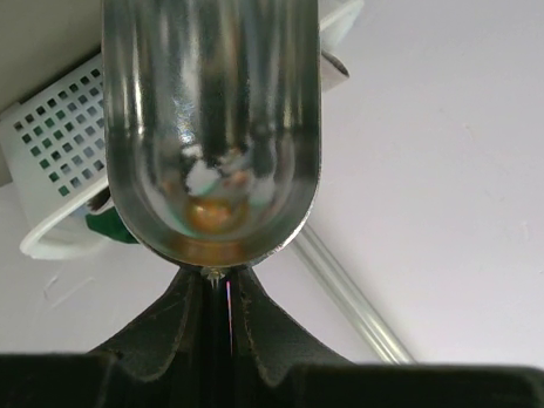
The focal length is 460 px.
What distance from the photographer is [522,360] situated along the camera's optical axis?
61.2 centimetres

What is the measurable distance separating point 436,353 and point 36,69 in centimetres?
64.6

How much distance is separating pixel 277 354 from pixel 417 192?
543 millimetres

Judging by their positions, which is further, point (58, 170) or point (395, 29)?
point (395, 29)

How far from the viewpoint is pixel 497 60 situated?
0.462m

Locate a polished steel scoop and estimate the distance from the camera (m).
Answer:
(209, 92), 0.108 m

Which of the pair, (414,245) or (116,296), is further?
(414,245)

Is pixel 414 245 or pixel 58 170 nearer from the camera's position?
pixel 58 170

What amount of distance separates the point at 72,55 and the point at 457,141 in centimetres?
40.5

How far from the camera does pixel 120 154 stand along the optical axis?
11.0 cm

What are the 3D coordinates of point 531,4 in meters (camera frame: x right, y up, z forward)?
(0.230, 0.178, 0.424)

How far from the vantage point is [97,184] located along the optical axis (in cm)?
31.6

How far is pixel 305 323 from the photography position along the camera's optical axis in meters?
0.685

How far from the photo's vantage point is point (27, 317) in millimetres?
476

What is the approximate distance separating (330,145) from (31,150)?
393 mm

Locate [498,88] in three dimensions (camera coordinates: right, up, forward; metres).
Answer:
(0.225, 0.115, 0.474)

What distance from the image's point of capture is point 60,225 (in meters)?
0.428

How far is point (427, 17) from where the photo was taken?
18.80 inches
